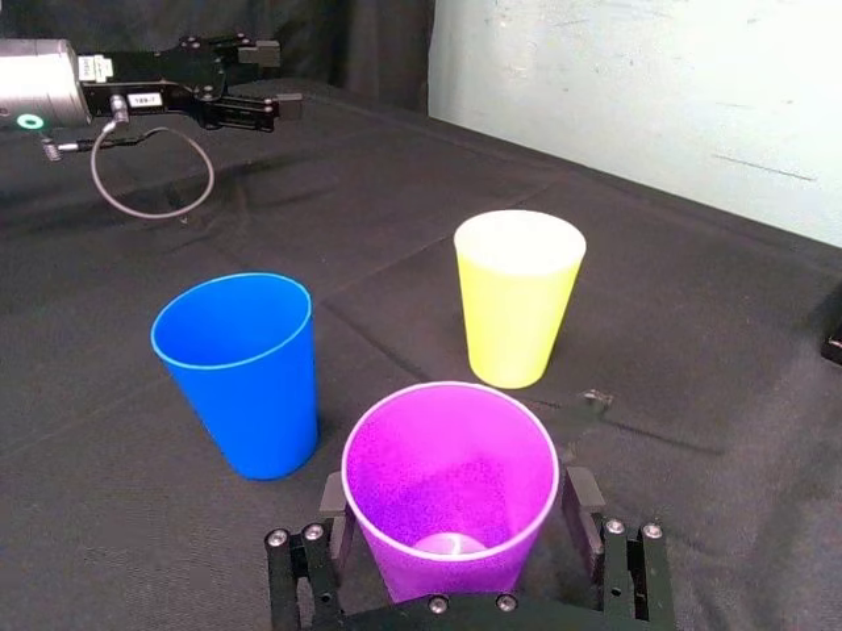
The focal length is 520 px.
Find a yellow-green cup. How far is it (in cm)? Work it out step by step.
Position in the image: (519, 257)
Edges: (476, 374), (530, 211)
Span in pixels = √((530 − 476)² + (374 − 211)²) = 172 px
Physical span ≈ 9.4 cm
Distance = focal length × physical span ÷ span in pixels = 520 × 9.4 ÷ 172 = 28.4 cm
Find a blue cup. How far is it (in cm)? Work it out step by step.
Position in the image: (232, 341)
Edges: (229, 277), (239, 474)
Span in pixels = √((239 − 229)² + (474 − 277)²) = 197 px
Physical span ≈ 9.2 cm
Distance = focal length × physical span ÷ span in pixels = 520 × 9.2 ÷ 197 = 24.3 cm
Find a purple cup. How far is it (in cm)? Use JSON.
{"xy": [451, 466], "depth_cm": 19.1}
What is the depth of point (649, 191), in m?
0.49
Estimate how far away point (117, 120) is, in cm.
36.0
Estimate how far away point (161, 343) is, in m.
0.20
